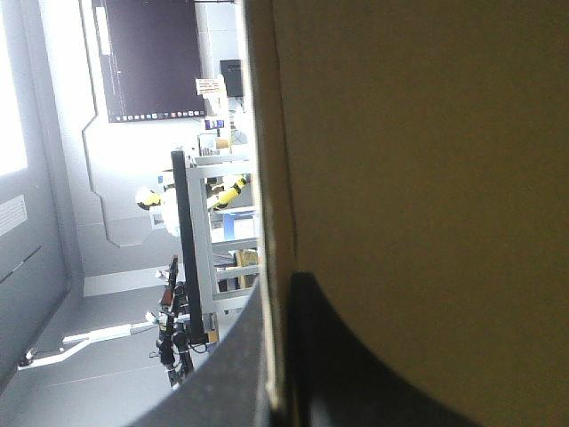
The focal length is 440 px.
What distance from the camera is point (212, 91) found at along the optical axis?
4.273m

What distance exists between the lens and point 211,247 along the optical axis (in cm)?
174.8

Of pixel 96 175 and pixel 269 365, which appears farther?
pixel 96 175

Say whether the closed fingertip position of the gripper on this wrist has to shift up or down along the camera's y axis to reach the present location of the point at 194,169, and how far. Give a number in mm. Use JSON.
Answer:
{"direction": "up", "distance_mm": 116}

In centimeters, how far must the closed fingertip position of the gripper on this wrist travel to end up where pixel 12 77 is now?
440.7

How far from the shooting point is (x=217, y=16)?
14.622 feet

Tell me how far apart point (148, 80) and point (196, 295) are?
319.3 centimetres

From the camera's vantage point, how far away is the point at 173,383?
1.698 m

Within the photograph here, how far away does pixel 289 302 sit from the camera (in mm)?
103

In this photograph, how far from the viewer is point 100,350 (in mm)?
3655

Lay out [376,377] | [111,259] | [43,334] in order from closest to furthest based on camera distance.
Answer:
[376,377] → [43,334] → [111,259]

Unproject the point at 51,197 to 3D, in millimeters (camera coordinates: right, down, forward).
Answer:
(-2202, 52, 4253)

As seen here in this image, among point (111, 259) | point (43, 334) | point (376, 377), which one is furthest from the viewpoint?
point (111, 259)

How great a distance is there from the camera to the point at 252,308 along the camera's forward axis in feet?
0.318

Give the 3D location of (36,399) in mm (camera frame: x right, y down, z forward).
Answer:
(-1753, 1493, 3178)

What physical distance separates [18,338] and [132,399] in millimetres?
1116

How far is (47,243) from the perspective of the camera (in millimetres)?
4104

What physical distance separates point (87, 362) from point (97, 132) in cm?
210.8

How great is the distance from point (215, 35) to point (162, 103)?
2.896 feet

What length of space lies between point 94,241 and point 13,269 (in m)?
1.014

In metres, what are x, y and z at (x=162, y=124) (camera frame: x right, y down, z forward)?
(-1.198, -0.682, 4.449)

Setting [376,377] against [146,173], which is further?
[146,173]

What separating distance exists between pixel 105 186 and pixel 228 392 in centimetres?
468.6

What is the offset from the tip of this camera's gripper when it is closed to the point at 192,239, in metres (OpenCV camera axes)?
(-0.340, 0.153, 1.561)

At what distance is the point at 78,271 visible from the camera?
14.624ft

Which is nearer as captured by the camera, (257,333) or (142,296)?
(257,333)

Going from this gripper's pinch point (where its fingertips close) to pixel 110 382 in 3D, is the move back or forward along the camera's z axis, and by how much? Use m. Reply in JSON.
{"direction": "forward", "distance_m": 3.175}
